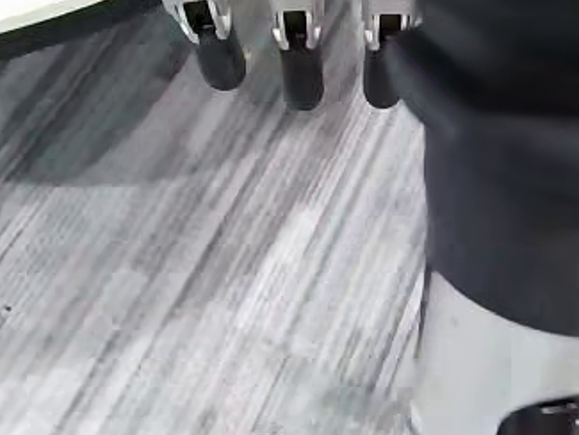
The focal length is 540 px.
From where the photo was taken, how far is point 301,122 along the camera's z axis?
668mm

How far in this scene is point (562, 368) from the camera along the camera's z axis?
7.0 cm

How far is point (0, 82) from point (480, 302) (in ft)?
2.343

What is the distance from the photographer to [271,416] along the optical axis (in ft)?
1.812

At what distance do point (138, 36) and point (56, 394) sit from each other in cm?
42.3

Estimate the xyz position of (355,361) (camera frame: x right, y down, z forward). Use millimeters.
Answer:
(72, 156, 573)

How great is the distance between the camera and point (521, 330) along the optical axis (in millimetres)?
68

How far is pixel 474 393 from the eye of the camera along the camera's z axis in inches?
3.04

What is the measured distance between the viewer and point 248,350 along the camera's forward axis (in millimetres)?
575

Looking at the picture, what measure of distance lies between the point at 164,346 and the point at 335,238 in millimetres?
217

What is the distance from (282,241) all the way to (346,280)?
0.280ft

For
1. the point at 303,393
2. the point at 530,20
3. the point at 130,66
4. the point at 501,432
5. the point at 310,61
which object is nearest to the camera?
the point at 530,20

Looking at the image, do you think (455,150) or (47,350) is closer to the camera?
(455,150)

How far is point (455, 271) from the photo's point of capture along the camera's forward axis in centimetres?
7.0

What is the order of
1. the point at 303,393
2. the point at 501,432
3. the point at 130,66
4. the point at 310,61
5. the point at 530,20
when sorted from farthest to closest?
the point at 130,66 > the point at 303,393 > the point at 310,61 > the point at 501,432 > the point at 530,20

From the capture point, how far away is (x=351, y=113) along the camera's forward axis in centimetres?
67.5

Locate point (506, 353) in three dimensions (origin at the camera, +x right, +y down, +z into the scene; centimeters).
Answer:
(3.0, 1.9, 7.1)

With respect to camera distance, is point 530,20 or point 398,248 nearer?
point 530,20

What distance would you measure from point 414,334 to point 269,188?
23.6 centimetres

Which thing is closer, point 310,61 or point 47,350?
point 310,61

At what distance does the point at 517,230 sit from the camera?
0.060 metres

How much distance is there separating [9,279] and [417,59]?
616 mm

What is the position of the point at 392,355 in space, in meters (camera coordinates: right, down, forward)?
(0.114, 0.152, 0.576)
